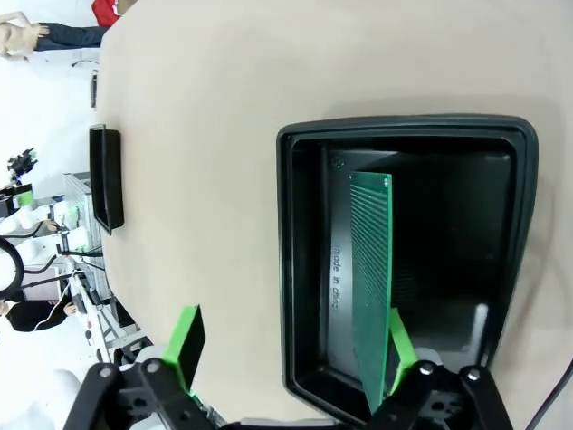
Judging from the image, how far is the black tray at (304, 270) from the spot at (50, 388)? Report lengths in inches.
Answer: 29.3 inches
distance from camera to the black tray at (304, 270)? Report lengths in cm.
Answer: 20.8 centimeters
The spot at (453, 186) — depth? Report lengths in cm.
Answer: 14.9 centimeters
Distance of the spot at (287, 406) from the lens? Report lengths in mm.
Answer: 276 millimeters
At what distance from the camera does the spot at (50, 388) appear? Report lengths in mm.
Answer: 528 millimeters
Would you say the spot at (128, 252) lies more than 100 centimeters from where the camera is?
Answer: No
